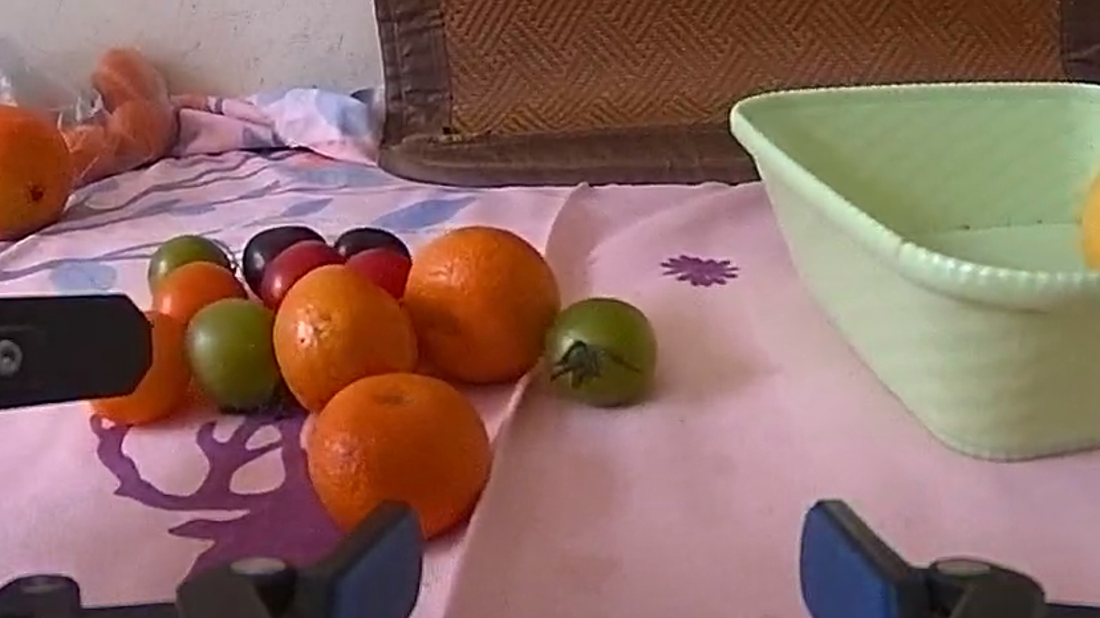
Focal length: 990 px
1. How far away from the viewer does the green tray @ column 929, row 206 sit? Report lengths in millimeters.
Around 339 millimeters
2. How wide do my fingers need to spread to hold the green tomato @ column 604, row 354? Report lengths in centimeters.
Around 2.7 centimeters
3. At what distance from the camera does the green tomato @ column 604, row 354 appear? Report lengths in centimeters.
Around 23.7 centimeters
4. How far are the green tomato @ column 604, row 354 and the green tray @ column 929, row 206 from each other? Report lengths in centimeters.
Around 16.0 centimeters
